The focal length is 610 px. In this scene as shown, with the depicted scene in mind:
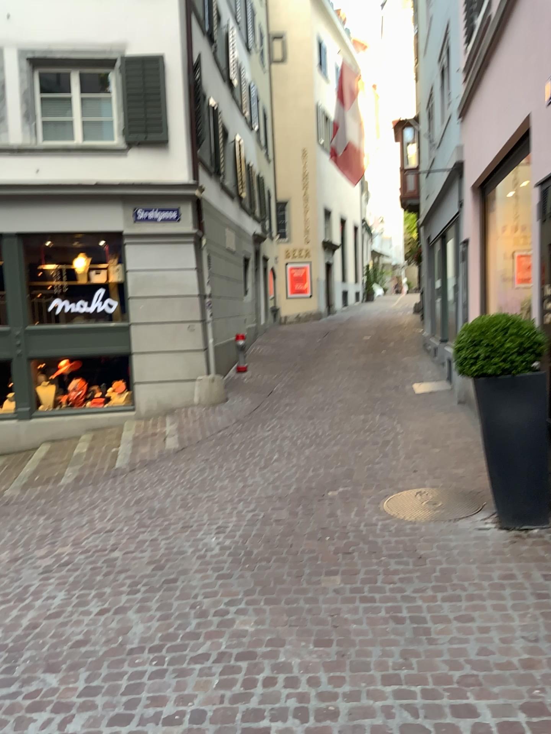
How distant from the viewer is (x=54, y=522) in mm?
4980

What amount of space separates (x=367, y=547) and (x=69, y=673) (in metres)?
1.79

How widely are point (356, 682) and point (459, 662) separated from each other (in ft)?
1.41

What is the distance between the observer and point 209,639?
2801 millimetres

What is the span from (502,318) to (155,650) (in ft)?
9.25

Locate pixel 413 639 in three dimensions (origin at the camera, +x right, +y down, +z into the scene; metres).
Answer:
(0.60, 1.21, 2.63)

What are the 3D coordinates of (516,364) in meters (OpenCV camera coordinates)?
(1.46, 0.03, 3.68)

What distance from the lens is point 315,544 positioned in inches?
150

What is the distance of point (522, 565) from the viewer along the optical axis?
10.7 ft

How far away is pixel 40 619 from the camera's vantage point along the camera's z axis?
322 cm

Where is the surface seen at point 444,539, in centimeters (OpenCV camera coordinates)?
(103, 109, 369)

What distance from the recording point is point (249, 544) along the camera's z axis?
3.92 metres

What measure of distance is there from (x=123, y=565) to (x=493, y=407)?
252 cm

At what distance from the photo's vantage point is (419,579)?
320 centimetres

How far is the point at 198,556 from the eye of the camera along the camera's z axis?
3832 mm

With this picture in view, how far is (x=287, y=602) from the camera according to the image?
10.1ft
